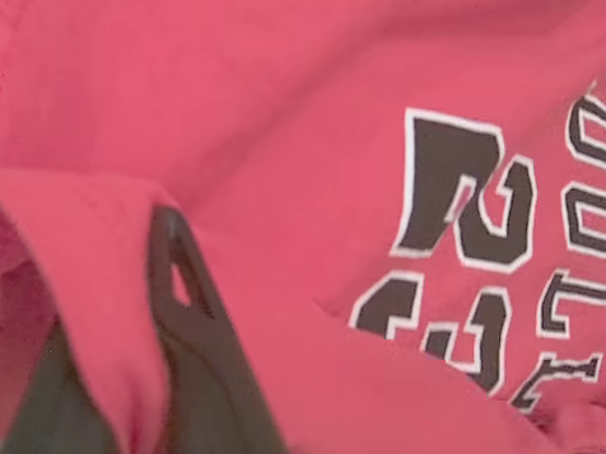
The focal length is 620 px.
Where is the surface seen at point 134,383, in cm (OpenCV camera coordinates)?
(-2.0, 1.9, 7.4)

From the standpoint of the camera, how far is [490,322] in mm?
234

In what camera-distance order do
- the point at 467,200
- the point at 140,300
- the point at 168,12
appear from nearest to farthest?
the point at 140,300
the point at 168,12
the point at 467,200

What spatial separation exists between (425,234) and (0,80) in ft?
0.415

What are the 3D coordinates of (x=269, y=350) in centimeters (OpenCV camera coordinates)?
(-0.7, 2.5, 13.1)

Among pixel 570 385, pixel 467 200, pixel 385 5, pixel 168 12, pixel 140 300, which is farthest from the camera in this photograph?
pixel 570 385

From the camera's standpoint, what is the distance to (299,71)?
0.451 ft

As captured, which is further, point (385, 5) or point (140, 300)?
point (385, 5)

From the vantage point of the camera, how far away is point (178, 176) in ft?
0.411

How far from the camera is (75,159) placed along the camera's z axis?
11.4 centimetres

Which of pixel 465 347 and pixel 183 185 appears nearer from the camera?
pixel 183 185

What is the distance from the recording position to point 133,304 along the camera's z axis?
0.266ft

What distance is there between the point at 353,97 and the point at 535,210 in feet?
0.335

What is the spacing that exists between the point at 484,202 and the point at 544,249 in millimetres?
41

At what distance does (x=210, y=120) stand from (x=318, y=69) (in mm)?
31

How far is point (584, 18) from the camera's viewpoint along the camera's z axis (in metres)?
0.235

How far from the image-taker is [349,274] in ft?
0.562

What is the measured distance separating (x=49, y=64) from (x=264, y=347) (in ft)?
0.233

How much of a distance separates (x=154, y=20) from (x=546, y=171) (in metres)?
0.167

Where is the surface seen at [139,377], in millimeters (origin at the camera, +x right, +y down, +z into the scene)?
(-20, 18, 75)

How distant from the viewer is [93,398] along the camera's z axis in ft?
0.222

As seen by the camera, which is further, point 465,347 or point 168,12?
point 465,347

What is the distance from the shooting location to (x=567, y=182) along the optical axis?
0.827 ft
